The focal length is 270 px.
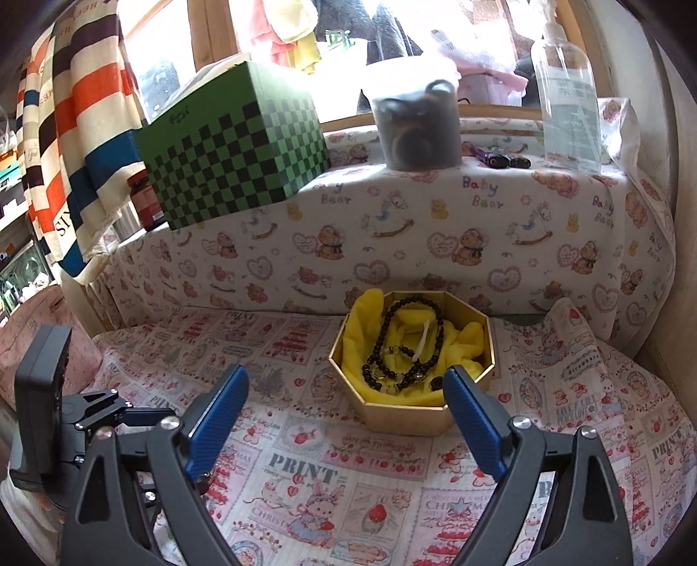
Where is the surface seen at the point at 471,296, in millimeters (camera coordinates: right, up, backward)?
(124, -2, -245)

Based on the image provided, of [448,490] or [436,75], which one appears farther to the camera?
[436,75]

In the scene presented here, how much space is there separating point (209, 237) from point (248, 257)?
2.26 inches

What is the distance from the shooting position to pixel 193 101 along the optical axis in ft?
0.52

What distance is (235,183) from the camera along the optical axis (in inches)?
8.23

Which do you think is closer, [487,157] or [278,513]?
[278,513]

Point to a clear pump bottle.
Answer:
(566,96)

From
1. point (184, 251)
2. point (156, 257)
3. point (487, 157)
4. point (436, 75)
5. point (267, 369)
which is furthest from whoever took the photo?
point (156, 257)

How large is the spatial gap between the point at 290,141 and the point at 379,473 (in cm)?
27.2

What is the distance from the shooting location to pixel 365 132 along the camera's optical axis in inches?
10.90

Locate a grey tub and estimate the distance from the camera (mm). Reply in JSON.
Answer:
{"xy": [416, 131], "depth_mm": 189}

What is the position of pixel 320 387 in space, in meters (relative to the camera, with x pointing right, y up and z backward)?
(-0.022, -0.079, -0.216)

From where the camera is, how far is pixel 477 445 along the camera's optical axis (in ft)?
0.23

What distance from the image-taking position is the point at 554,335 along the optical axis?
0.19 m

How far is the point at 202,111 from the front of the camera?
0.544 ft

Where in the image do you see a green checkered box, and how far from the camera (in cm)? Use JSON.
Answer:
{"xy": [235, 148], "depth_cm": 18.6}

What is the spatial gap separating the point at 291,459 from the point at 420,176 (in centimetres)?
23.8

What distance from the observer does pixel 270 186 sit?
20.5cm

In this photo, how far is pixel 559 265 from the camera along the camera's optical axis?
194mm

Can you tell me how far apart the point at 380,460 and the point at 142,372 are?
323 millimetres
